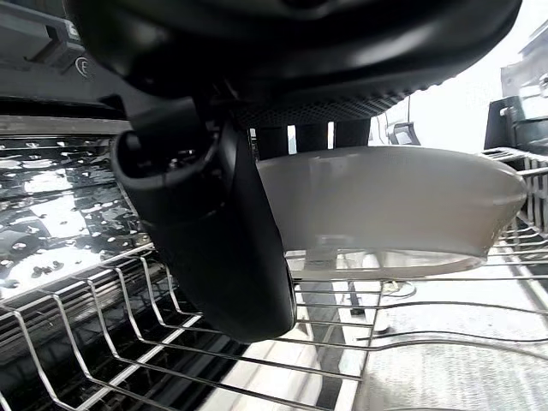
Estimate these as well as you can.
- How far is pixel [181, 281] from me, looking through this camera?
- 7.6 centimeters
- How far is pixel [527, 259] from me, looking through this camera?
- 22.8 centimeters
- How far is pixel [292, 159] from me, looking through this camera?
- 8.9 centimeters
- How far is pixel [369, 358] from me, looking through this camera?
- 16.1 centimeters
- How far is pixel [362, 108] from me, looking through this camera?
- 7.6 centimeters
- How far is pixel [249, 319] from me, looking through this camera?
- 8.5 centimeters
